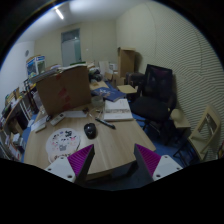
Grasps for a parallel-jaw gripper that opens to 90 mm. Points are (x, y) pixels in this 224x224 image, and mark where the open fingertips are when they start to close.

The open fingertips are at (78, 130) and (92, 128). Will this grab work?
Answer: No

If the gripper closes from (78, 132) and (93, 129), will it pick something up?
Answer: No

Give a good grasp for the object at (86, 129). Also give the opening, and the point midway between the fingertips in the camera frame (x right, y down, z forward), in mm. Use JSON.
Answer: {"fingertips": [[82, 132], [98, 129]], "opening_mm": 89, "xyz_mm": [-120, 107, 465]}

